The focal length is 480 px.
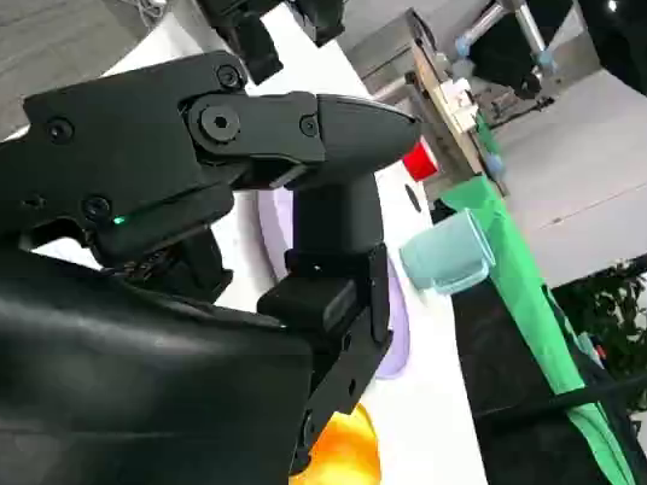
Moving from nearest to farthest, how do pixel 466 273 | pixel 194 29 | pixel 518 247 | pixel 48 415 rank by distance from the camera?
1. pixel 48 415
2. pixel 194 29
3. pixel 466 273
4. pixel 518 247

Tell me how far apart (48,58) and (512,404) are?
52.83 inches

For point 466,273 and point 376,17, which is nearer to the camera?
point 466,273

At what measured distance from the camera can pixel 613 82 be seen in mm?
3007

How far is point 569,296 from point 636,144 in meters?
1.412

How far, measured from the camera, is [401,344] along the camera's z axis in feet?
1.281

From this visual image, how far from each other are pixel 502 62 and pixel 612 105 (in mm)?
927

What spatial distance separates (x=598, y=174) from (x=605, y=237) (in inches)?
13.44

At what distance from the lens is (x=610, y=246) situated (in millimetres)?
2538

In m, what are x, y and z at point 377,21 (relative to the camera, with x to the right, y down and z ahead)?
(0.329, -1.366, 2.906)

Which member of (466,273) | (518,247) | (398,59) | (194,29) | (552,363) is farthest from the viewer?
(398,59)

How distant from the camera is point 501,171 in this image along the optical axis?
2448mm

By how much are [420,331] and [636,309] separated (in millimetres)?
3876

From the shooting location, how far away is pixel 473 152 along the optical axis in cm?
217.0

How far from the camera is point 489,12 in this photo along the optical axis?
7.301 feet

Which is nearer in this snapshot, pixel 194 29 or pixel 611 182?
pixel 194 29

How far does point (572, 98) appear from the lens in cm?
312.9

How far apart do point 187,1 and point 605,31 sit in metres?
3.980

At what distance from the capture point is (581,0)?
329.6 centimetres

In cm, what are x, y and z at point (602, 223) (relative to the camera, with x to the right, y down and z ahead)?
(145.4, -9.7, 246.5)

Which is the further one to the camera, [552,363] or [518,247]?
[518,247]

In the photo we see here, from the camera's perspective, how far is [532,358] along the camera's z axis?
2.712ft

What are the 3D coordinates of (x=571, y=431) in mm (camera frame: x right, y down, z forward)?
(380, 291, 724)
